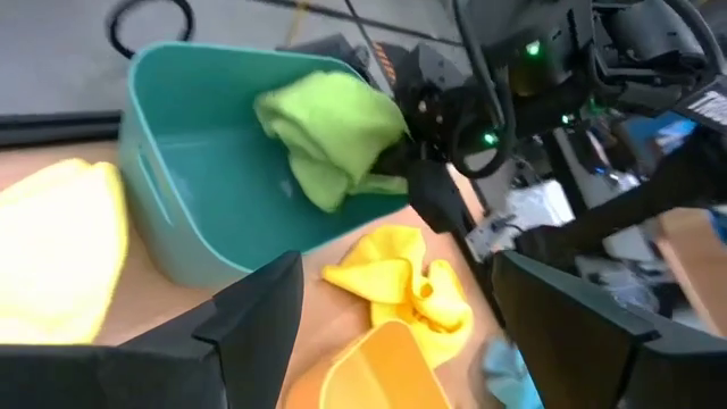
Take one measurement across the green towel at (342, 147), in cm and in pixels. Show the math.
Physical size: about 12.8 cm
Opposite edges: (312, 73), (361, 192)
Size in the image = sqrt((361 - 312)^2 + (192 - 73)^2) = 129 px
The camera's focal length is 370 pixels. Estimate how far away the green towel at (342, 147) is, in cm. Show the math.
Distance = focal length * physical size / size in the image = 370 * 12.8 / 129 = 36.7 cm
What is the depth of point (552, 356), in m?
0.080
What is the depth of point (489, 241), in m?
0.730
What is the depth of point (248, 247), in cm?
38.0
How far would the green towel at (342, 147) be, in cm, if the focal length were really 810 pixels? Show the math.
Distance = focal length * physical size / size in the image = 810 * 12.8 / 129 = 80.4 cm
